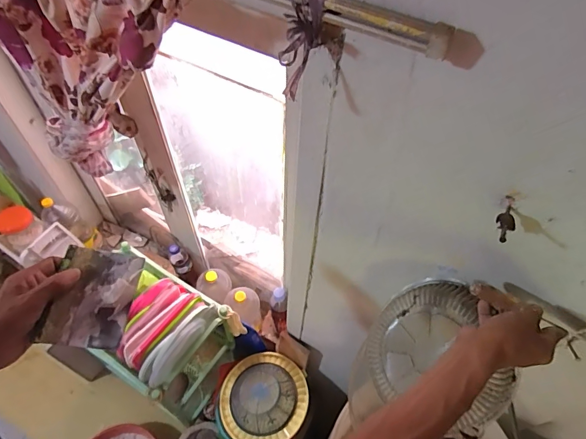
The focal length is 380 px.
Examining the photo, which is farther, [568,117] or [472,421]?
[472,421]

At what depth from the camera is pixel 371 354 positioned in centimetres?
56.5

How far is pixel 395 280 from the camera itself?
62.2 cm

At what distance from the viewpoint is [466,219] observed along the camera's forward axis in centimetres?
47.0

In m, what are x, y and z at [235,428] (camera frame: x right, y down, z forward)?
(-0.161, 0.598, 1.088)

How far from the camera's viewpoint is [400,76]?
0.389 metres

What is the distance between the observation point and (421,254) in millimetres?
562

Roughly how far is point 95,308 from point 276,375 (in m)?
0.776

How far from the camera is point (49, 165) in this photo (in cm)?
129.9

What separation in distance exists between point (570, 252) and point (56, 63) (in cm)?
84.9

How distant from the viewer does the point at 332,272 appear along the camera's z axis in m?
0.739

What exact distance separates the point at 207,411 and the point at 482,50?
1250mm

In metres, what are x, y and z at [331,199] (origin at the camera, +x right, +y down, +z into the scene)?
(0.061, -0.031, 0.585)

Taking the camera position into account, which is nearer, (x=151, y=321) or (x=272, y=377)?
(x=151, y=321)

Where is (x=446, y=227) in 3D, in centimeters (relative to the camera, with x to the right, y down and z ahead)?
(20.9, 1.1, 50.0)

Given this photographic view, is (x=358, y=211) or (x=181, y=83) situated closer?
(x=358, y=211)

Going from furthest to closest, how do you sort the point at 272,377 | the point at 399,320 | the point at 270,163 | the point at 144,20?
the point at 272,377, the point at 270,163, the point at 399,320, the point at 144,20

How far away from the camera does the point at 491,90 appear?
0.347 m

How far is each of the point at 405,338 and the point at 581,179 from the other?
0.305 meters

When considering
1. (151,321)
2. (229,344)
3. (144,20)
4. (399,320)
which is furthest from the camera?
(229,344)

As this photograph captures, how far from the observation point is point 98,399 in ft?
4.510

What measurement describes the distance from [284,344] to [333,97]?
2.821ft

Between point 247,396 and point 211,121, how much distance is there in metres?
0.747
